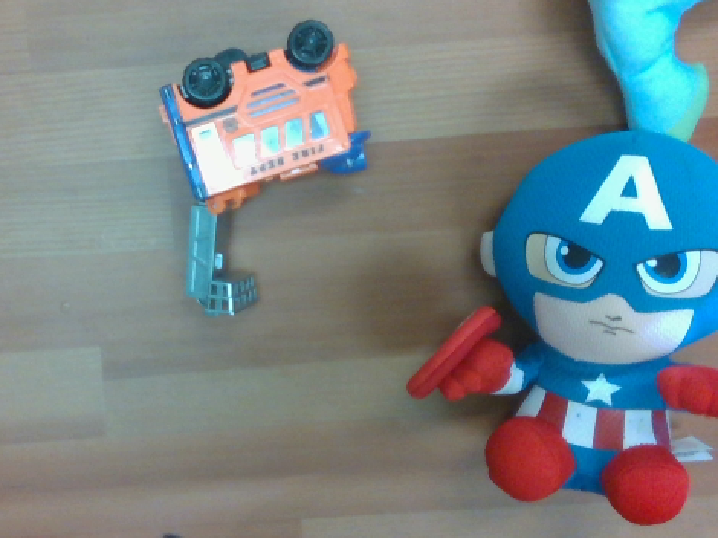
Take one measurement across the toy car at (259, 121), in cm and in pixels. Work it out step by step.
Real size ≈ 7.6 cm
Opposite edges: (179, 149), (354, 88)
Size in the image = √((354 - 179)² + (149 - 88)²) = 185 px
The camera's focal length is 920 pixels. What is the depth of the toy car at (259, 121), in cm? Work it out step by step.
Depth = focal length × real size / size in the image = 920 × 7.6 / 185 = 37.8 cm
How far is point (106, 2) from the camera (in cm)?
41.0
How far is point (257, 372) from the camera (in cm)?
41.0
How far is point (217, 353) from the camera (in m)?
0.411
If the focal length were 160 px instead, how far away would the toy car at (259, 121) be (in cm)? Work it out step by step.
Depth = focal length × real size / size in the image = 160 × 7.6 / 185 = 6.6 cm
